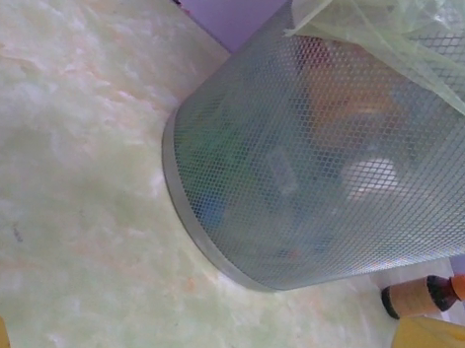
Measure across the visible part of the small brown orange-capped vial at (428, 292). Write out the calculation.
Real size ≈ 4.2 cm
Edge pixels: (426, 277), (432, 312)
Size in the image = √((432 - 426)² + (312 - 277)²) = 36 px
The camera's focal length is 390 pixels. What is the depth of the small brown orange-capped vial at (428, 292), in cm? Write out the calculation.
Distance = focal length · real size / size in the image = 390 · 4.2 / 36 = 45.5 cm
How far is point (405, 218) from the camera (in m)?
0.214
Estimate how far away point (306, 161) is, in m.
0.230
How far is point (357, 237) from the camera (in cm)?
23.5
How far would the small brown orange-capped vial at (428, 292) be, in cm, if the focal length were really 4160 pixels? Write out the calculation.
Distance = focal length · real size / size in the image = 4160 · 4.2 / 36 = 485.3 cm
